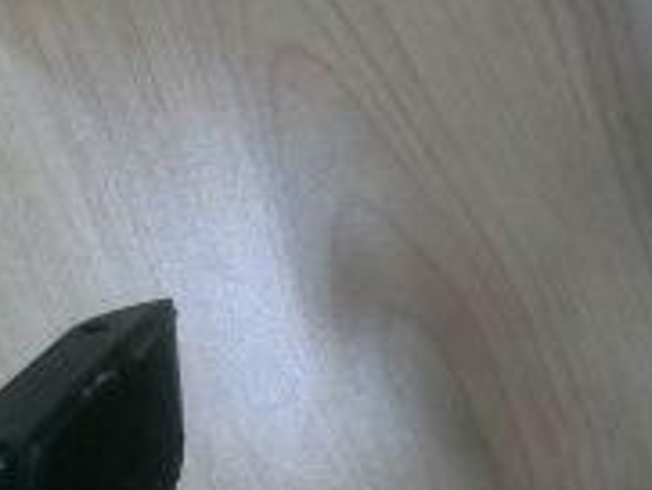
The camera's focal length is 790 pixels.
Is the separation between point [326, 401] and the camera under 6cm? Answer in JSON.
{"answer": false}
